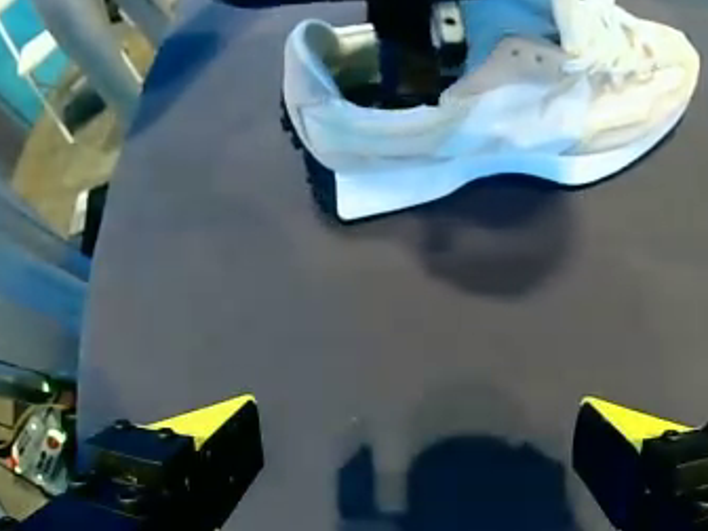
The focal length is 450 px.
Could you estimate how far the surface at column 129, row 454 is from the camera? Measure in centimetres. Round it.
Its depth is about 7 centimetres.
How far is the shoe at column 580, row 106 from the surface at column 601, row 205? Measure in centimetres. Round it.
About 7 centimetres.
What's the distance from my viewpoint to the shoe at column 580, row 106? Measure in centimetres. Round it.
Its depth is about 21 centimetres.
I'd like the distance from the camera to the surface at column 167, row 266. Measure in centimetres. Round it.
32 centimetres or so.
What is the distance between the surface at column 597, row 106 and the surface at column 100, row 15, measured point to point? Measure in centimetres. Round it.
The distance is about 138 centimetres.
For this image, is the surface at column 597, row 106 less than 10 centimetres away from the camera?
no
Estimate the distance that separates the surface at column 167, row 266 and the surface at column 481, row 430. Measure in centimetres. Round it.
25 centimetres
Quick one: depth of the surface at column 481, row 430? Measure in centimetres. Round it.
23 centimetres from the camera.
